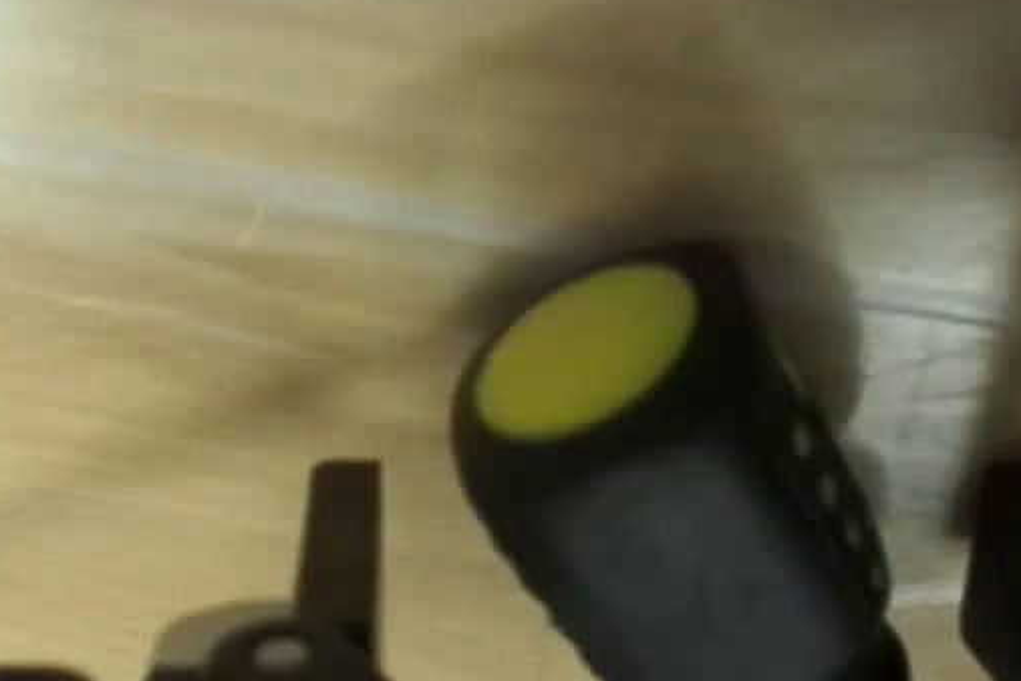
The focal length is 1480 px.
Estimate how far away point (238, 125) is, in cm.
14.9
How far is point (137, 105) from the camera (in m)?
0.149
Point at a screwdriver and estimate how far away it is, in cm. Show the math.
Location: (663, 490)
Edges: (590, 667), (869, 506)
Size in pixels = sqrt((869 - 590)^2 + (667 - 506)^2) = 322 px
Physical size: about 3.3 cm
Depth = focal length * physical size / size in pixels = 1480 * 3.3 / 322 = 15.2 cm
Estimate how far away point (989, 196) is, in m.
0.148
